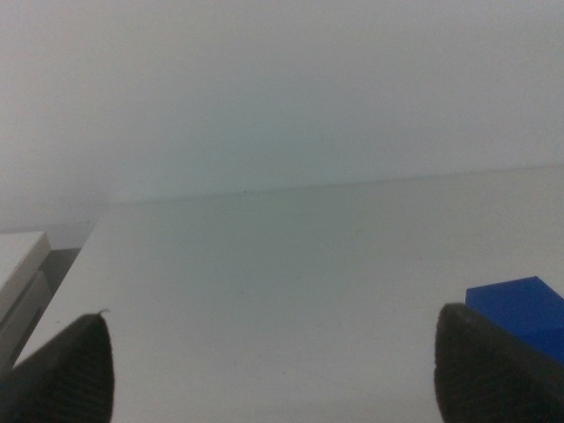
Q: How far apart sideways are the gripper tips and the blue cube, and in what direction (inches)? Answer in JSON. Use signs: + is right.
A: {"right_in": 6.4}
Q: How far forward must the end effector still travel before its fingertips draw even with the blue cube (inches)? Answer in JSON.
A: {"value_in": 7.5}
